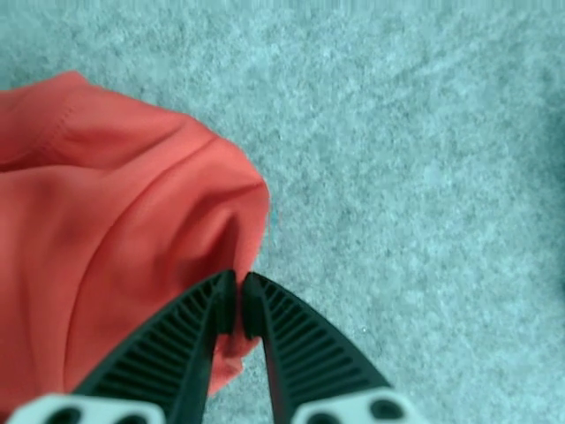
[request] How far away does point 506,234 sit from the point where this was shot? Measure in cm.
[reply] 16 cm
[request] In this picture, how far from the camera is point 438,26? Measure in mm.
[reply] 161 mm
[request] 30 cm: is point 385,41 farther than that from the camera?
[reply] No
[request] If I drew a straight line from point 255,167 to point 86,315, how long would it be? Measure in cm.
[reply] 9 cm
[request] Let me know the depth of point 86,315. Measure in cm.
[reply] 14 cm
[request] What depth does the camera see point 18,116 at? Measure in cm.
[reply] 14 cm
